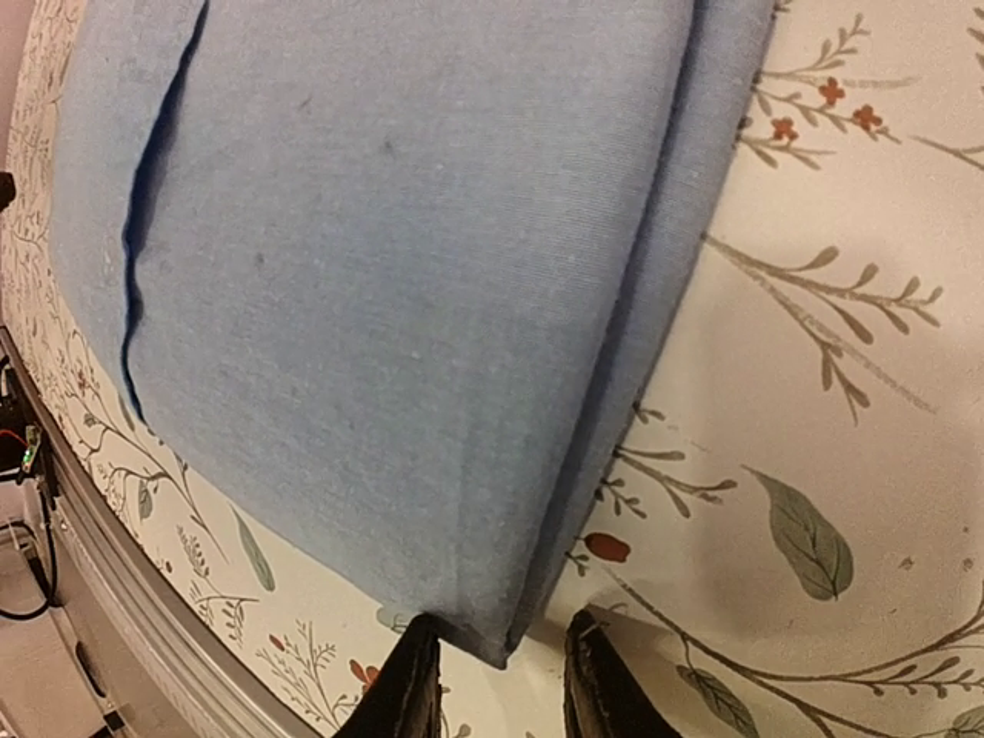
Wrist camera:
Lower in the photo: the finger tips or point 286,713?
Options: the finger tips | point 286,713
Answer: point 286,713
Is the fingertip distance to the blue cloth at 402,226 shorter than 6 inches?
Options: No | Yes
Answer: Yes
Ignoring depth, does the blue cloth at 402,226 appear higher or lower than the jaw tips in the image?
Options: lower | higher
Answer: higher
